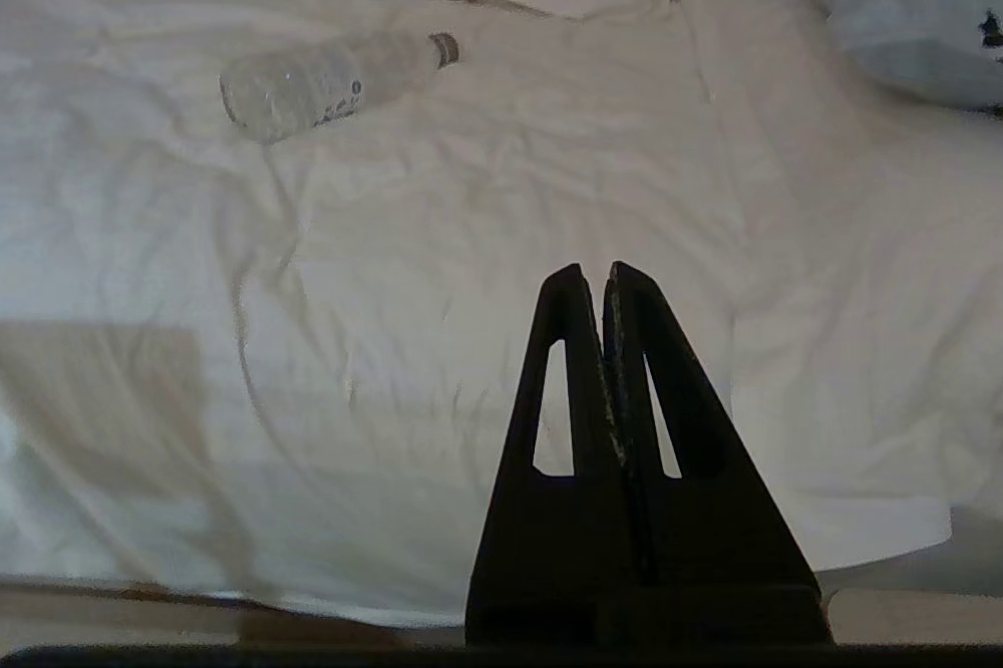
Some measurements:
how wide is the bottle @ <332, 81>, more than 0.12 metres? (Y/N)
N
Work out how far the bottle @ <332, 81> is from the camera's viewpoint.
Roughly 20.5 inches from the viewpoint.
